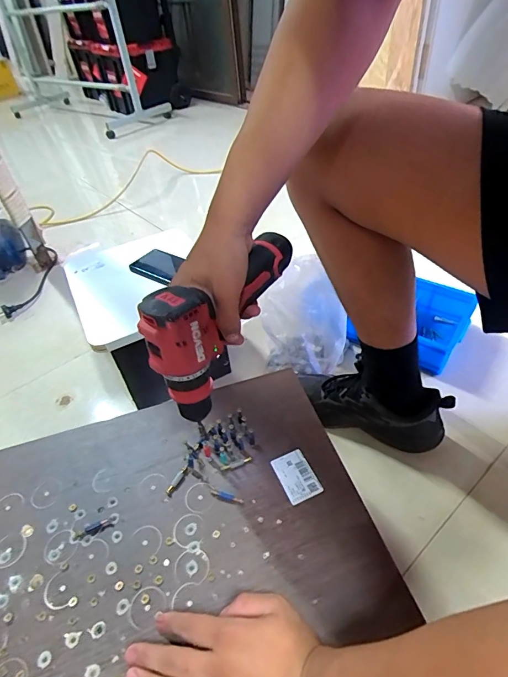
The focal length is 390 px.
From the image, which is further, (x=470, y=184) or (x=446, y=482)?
(x=446, y=482)

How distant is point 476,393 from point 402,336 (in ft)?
1.080

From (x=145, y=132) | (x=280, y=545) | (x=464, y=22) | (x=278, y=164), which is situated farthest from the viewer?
(x=145, y=132)

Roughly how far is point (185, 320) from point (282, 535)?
0.253m

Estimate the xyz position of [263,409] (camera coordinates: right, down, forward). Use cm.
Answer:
(1.3, 9.6, 53.2)

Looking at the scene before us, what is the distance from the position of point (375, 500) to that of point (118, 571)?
41.4 centimetres

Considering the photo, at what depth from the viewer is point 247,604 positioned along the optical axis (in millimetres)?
347

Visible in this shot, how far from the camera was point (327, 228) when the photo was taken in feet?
1.710

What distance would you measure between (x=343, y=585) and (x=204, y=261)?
13.28 inches

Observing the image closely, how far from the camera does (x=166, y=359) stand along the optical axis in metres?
0.357

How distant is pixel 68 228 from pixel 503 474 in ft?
4.827

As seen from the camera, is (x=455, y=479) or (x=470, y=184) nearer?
(x=470, y=184)

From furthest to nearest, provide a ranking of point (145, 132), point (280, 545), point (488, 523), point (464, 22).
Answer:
point (145, 132) → point (464, 22) → point (488, 523) → point (280, 545)

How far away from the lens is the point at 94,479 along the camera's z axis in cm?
48.0

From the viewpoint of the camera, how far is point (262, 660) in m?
0.305

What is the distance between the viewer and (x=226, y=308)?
1.216ft

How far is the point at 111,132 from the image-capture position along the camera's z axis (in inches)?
98.89

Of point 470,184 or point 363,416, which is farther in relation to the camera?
point 363,416

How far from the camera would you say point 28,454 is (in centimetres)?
51.1

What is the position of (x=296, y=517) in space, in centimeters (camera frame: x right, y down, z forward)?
(4.6, 19.5, 42.6)

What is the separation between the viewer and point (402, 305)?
0.553 m

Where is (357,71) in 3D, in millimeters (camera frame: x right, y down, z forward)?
(97, -249, 365)

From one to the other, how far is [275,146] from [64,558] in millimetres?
467
